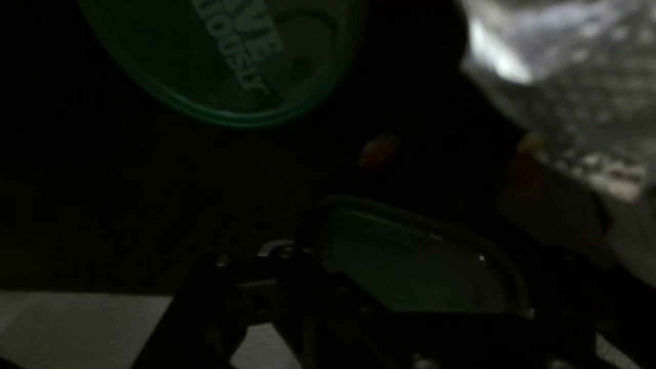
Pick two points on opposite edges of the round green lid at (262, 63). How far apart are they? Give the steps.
Real size ≈ 7.7 cm
Edges: (118, 63), (350, 63)
Size in the image = 350 − 118 = 232 px
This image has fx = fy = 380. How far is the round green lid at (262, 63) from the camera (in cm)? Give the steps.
Distance = focal length × real size / size in the image = 380 × 7.7 / 232 = 12.6 cm
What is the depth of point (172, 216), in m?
0.176
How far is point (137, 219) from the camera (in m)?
0.179
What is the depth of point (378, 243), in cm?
15.1
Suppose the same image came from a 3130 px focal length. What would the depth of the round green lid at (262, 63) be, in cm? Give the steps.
Distance = focal length × real size / size in the image = 3130 × 7.7 / 232 = 103.9 cm
